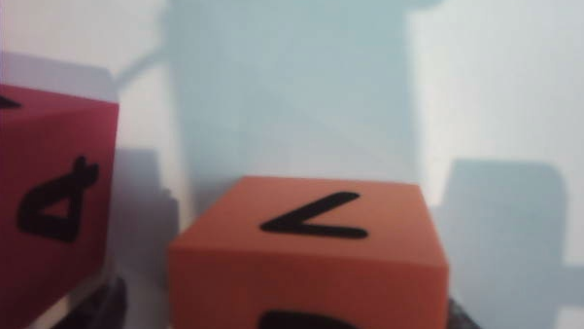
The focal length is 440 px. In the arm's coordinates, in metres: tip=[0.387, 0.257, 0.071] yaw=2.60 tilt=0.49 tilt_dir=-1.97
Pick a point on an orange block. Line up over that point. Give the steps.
Orange block: pixel (309, 263)
Spot straight below the gripper: (273, 286)
Gap right in the picture: about 0.010 m
Gap up in the picture: about 0.014 m
Picture right, in the arm's axes = (cos(yaw), sin(yaw)) = (cos(2.60), sin(2.60)) = (-0.857, 0.516)
Picture up, in the arm's axes = (-sin(yaw), cos(yaw)) = (-0.516, -0.857)
Move = gap right * picture right + gap up * picture up = 0.010 * (-0.857, 0.516) + 0.014 * (-0.516, -0.857) = (-0.016, -0.007) m
Target = tip + move = (0.387, 0.257) + (-0.016, -0.007) = (0.371, 0.250) m
Length of the move = sqrt((-0.016)^2 + (-0.007)^2) = 0.017 m
Lined up before the move (within 0.02 m)? 0.017 < 0.02, so yes
